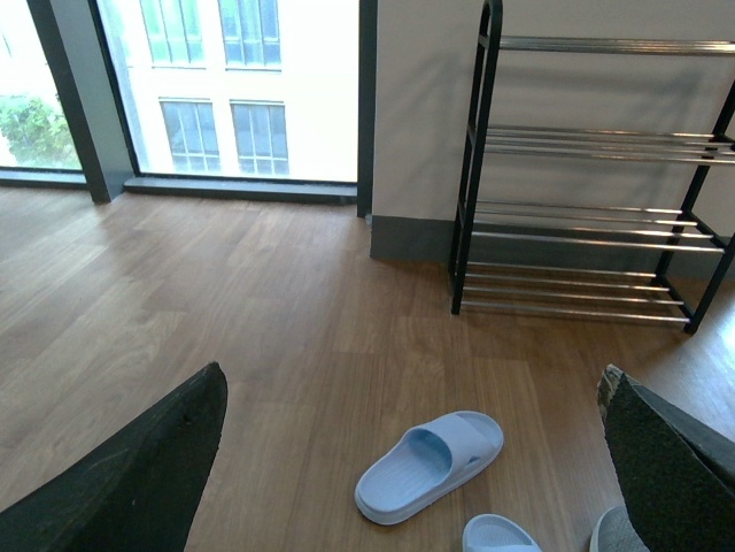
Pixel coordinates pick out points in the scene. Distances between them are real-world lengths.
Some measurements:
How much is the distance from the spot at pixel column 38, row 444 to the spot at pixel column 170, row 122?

1201 millimeters

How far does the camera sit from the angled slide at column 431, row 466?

634 millimeters

